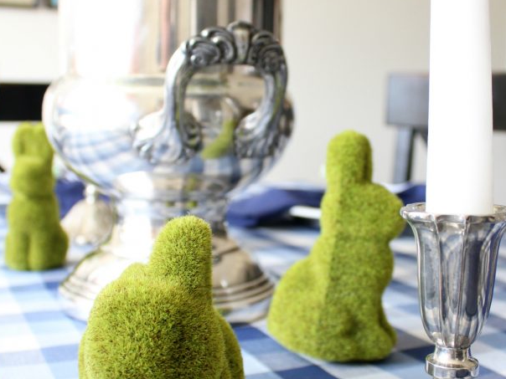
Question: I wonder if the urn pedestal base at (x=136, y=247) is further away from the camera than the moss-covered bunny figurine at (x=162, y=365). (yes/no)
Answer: yes

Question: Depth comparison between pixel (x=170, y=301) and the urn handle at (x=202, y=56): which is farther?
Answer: urn handle at (x=202, y=56)

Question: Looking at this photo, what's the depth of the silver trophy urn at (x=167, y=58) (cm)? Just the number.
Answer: 68.1

